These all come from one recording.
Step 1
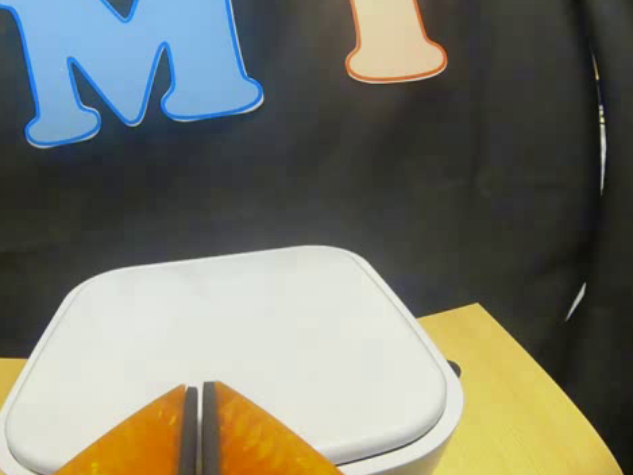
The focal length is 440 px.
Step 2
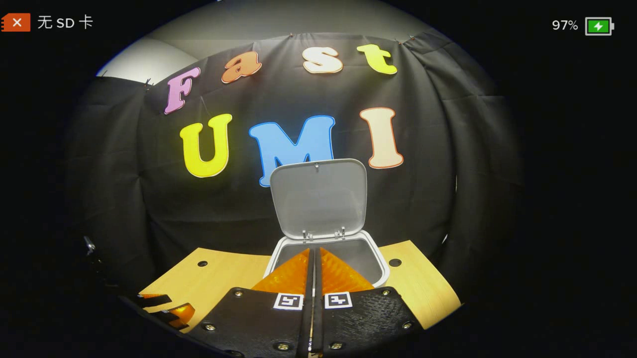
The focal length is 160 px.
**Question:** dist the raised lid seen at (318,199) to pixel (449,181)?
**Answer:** Approx. 717 mm

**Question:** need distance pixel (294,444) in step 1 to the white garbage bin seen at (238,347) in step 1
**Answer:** Approx. 83 mm

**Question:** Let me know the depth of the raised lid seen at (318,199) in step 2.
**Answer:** Approx. 317 mm

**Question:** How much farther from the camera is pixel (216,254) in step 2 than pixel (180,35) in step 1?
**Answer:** 111 mm

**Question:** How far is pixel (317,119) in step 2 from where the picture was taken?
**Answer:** Approx. 560 mm

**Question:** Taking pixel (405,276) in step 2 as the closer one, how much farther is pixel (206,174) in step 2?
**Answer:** Approx. 171 mm

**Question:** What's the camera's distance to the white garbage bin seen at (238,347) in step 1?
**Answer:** Approx. 186 mm

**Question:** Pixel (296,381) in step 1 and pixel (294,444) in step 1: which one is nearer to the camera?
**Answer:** Pixel (294,444) in step 1

